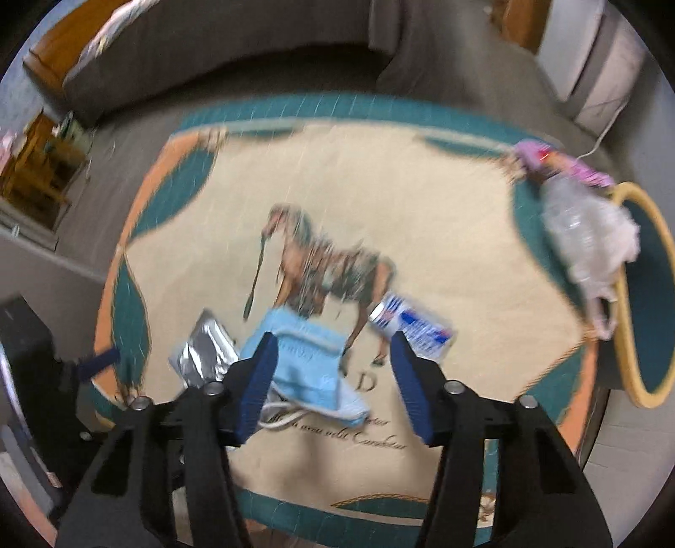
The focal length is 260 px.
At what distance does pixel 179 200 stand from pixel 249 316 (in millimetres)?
156

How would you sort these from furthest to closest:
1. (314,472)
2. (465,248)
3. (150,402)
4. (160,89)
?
(160,89) → (465,248) → (314,472) → (150,402)

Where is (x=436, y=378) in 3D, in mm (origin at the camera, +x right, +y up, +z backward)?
(37, -37, -82)

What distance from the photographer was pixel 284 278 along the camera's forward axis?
7.60 inches

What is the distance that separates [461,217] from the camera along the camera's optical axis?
18.4 centimetres

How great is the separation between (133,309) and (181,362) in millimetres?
87

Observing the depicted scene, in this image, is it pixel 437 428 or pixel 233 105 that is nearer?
pixel 437 428

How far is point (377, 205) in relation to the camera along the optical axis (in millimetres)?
198

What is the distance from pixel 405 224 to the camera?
0.625 feet

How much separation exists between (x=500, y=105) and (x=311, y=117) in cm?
66.4

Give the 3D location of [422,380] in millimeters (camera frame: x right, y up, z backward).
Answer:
(31, -36, -81)

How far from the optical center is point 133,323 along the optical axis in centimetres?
19.9

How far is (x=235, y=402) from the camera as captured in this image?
70 mm

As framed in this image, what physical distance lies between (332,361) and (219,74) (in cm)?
111.3

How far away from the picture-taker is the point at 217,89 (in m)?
0.68

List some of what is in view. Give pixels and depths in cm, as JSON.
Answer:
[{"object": "blue mask", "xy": [305, 363], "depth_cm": 14.5}]

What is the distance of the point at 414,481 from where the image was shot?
0.438 feet

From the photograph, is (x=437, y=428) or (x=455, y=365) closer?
(x=437, y=428)
